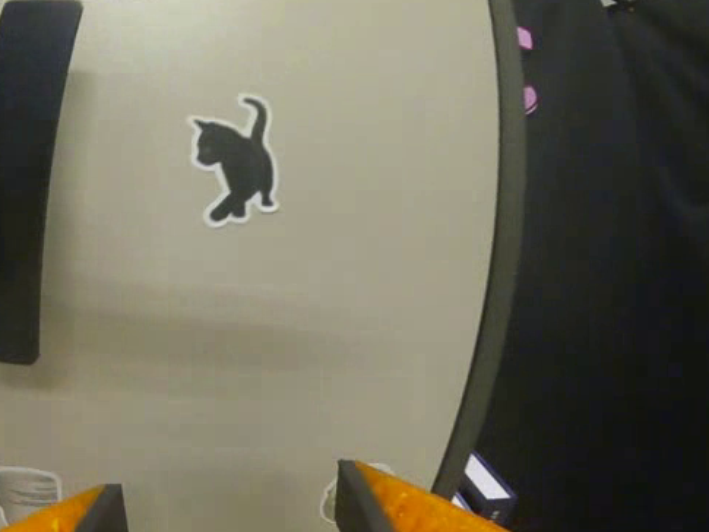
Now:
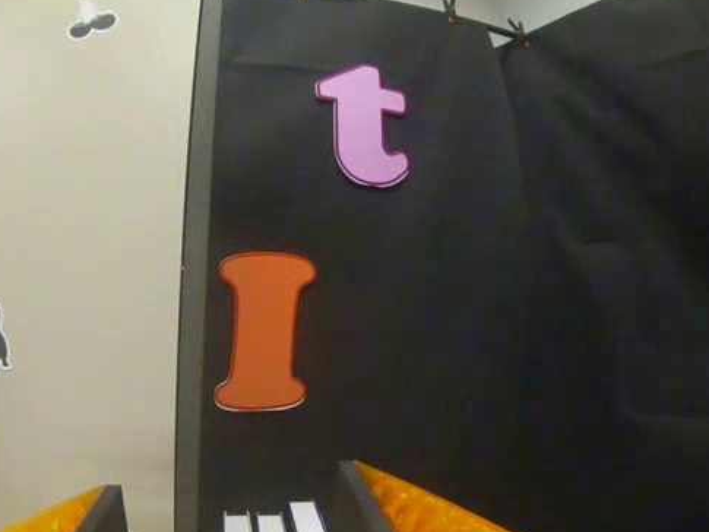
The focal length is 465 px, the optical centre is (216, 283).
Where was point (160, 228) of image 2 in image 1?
[486, 57]
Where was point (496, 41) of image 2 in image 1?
[604, 2]
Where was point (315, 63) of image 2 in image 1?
out of view
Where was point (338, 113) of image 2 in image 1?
hidden
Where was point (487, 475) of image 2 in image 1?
[580, 432]
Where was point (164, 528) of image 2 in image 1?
[439, 478]
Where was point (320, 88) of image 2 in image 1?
hidden
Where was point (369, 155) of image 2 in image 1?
hidden
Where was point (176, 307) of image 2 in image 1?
[509, 158]
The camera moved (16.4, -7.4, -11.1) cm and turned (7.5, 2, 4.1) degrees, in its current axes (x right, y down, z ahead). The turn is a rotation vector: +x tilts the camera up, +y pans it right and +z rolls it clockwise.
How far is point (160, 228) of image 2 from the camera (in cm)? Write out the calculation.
Match in image 1: (486, 57)
Lens distortion: too large to triangulate
Estimated depth: about 31.9 cm
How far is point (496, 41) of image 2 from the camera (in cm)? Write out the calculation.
Match in image 1: (604, 2)
Lens distortion: too large to triangulate
Estimated depth: about 84.5 cm
